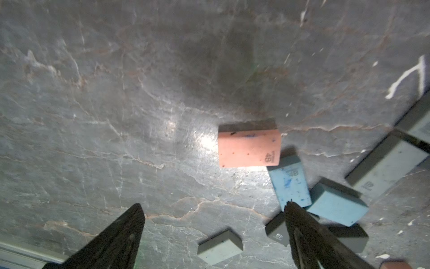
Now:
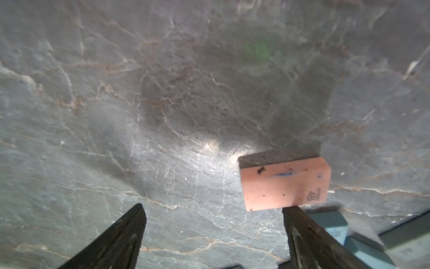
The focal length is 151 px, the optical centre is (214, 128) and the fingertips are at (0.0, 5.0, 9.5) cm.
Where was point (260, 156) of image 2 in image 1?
[217, 107]
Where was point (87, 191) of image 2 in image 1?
[94, 158]
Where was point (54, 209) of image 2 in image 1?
[72, 180]
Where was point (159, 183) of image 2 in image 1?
[146, 144]
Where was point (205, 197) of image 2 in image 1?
[183, 153]
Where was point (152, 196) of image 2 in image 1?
[143, 157]
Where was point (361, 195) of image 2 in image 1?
[310, 135]
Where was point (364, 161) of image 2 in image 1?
[300, 100]
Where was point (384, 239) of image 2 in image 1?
[349, 180]
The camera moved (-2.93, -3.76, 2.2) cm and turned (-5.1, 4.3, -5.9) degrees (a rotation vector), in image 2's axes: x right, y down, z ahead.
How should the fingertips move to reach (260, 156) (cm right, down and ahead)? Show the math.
Same point in image 1: (217, 107)
Lens distortion: small
With the camera's turn undone = (217, 107) rotated by (5.1, -4.3, 5.9) degrees = (209, 93)
Parallax in y = 93 - 156 = -63 px
Pixels from centre = 93 - 128 = -35 px
Depth = (focal length * move down - pixels from centre * move ahead) / parallax = (151 * (-3.76) - (-35) * 2.2) / (-63) = (-567.76 - (-77)) / (-63) = -490.76 / (-63) = 7.8 cm
Right of the camera = (x - centre x) * depth / focal length = (260 - 214) * 7.8 / 151 = 2.4 cm
Down from the camera = (y - centre y) * depth / focal length = (156 - 128) * 7.8 / 151 = 1.4 cm
From the fingertips = (right, down, depth) - fingertips = (2.4, 1.4, 7.8) - (0.0, 5.0, 9.5) = (2.4, -3.6, -1.7) cm
Between the fingers? no
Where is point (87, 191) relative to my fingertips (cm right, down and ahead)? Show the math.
Same point in image 1: (94, 158)
Lens distortion: small
With the camera's turn undone = (94, 158) rotated by (5.1, -4.3, 5.9) degrees = (74, 132)
Parallax in y = 132 - 191 = -59 px
Pixels from centre = 132 - 128 = 4 px
Depth = (focal length * move down - pixels from centre * move ahead) / parallax = (151 * (-3.76) - 4 * 2.2) / (-59) = (-567.76 - 8.8) / (-59) = -576.56 / (-59) = 9.8 cm
Right of the camera ~ -8.3 cm
Down from the camera ~ 3.8 cm
From the fingertips = (right, down, depth) - fingertips = (-8.3, 3.8, 9.8) - (0.0, 5.0, 9.5) = (-8.3, -1.2, 0.3) cm
Between the fingers? no
